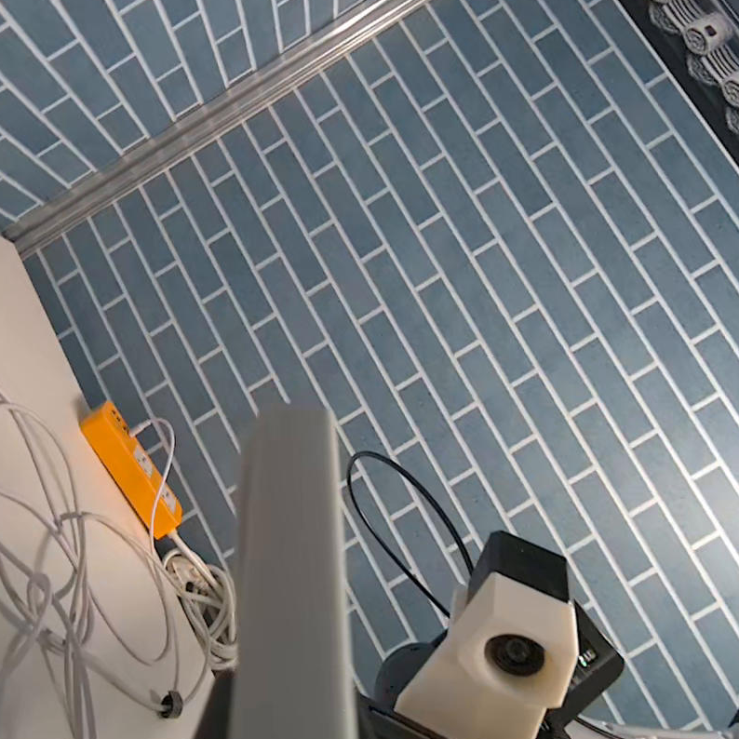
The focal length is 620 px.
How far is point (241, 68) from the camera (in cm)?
78.9
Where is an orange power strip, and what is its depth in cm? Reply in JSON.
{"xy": [117, 449], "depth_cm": 69.5}
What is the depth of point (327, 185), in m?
0.808
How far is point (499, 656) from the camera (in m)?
0.215
